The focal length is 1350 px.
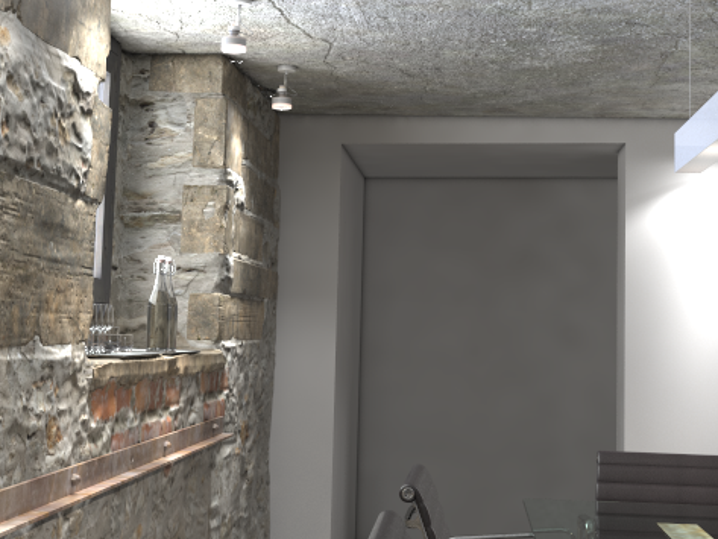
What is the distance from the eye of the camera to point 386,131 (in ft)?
20.3

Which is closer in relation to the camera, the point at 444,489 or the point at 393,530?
the point at 393,530

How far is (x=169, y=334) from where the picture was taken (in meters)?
4.18

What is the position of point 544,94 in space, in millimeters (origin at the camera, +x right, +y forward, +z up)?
(767, 5553, 724)

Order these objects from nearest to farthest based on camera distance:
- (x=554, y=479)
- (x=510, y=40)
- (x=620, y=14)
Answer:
(x=620, y=14) → (x=510, y=40) → (x=554, y=479)

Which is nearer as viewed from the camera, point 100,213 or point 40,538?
point 40,538

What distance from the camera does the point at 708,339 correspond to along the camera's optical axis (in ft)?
19.7

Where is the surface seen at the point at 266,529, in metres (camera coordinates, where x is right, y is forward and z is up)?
(-0.41, 6.02, -1.14)

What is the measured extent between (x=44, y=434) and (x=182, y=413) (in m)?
1.36

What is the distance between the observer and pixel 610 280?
7.41 meters

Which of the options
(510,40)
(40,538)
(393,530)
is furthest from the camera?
(510,40)

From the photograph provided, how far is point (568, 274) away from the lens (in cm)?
743

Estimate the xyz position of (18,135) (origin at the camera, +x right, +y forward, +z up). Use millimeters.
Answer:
(-658, 2585, 259)

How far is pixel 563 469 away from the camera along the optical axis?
7.39m

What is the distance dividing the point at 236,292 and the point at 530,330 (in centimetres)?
274

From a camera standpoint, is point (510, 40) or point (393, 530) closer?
point (393, 530)

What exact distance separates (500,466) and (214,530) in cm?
297

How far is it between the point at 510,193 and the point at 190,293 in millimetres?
3043

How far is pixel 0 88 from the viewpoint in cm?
247

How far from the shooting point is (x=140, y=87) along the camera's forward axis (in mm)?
4882

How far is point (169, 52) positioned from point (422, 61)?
93 centimetres

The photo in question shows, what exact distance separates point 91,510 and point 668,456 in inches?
65.5

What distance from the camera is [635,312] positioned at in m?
6.05
